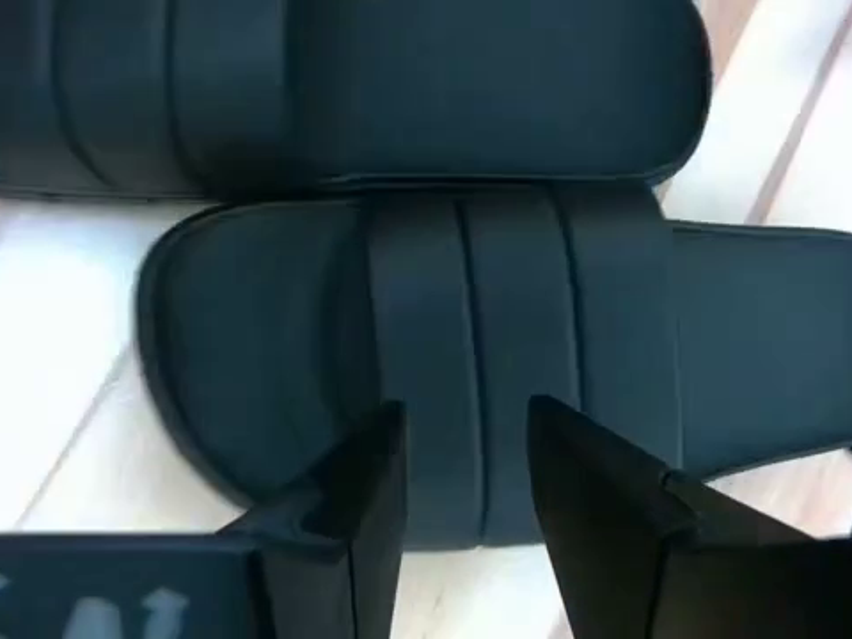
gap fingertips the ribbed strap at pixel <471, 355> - 3.1 centimetres
